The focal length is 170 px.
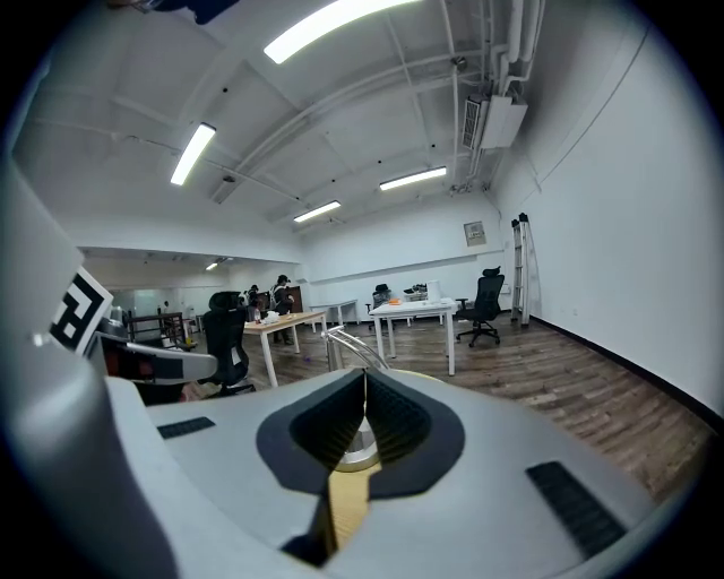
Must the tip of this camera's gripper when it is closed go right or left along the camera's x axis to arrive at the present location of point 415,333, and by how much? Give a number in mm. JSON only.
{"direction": "right", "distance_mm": 1040}

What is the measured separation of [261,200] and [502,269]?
5.932 metres

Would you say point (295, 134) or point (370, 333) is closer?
point (295, 134)

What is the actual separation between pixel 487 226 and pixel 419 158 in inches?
85.29

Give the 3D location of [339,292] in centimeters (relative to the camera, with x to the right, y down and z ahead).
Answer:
(-69.8, 21.7, 512.5)

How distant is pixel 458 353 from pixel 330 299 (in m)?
4.012

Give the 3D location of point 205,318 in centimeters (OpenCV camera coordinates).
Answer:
(-123.8, 26.1, 104.8)

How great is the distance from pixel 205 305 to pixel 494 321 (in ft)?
26.997

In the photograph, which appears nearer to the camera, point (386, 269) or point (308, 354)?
point (308, 354)

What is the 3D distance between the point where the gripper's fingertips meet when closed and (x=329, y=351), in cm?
19.3

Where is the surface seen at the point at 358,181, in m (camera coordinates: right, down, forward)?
(-0.110, -2.299, 3.444)

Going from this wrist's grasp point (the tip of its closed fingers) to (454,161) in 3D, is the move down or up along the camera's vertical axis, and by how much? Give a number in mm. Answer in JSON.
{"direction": "up", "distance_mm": 2186}

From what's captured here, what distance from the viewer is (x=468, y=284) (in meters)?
3.616

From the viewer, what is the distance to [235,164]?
231.1cm

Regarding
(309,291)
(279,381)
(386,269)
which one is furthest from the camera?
(309,291)

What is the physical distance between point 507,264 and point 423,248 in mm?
1997

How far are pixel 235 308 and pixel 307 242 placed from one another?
464.7 cm

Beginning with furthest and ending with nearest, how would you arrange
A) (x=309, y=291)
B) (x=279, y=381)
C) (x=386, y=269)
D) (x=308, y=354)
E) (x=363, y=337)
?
(x=309, y=291) > (x=386, y=269) > (x=363, y=337) > (x=308, y=354) > (x=279, y=381)

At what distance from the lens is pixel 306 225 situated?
5047mm

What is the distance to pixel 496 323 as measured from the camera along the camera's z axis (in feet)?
8.891

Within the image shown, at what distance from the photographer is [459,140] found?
2.155 metres

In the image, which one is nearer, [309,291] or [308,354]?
[308,354]

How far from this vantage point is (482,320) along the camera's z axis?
219.5 cm

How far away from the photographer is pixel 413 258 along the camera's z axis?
4.133 m

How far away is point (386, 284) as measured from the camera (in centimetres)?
448.7

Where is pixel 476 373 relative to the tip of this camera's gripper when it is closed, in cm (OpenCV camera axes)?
(117.6, 85.9, 134.3)

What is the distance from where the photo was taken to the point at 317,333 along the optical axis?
4315 millimetres
